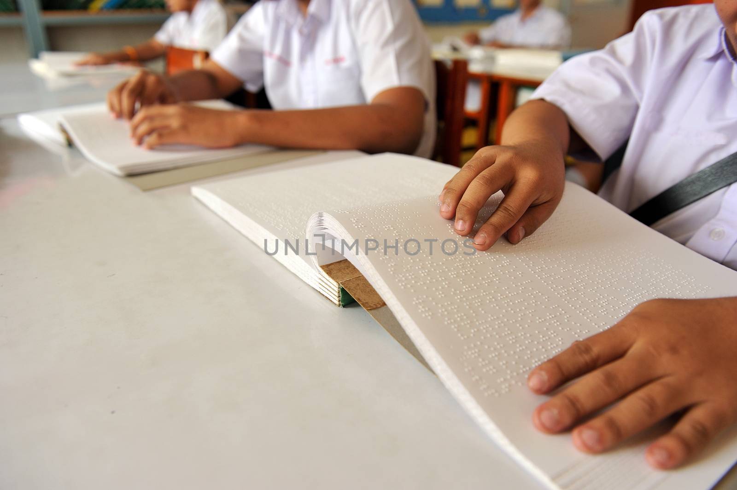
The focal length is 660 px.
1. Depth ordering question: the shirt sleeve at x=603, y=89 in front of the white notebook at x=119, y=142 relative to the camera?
Yes.
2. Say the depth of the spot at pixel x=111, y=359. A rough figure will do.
51 cm.
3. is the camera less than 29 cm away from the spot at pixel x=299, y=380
No.
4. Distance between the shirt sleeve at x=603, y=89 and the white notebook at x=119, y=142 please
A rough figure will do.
64 cm.
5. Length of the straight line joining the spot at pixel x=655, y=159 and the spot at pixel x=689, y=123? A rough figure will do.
5 cm.
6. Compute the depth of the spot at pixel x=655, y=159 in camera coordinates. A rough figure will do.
77 cm.
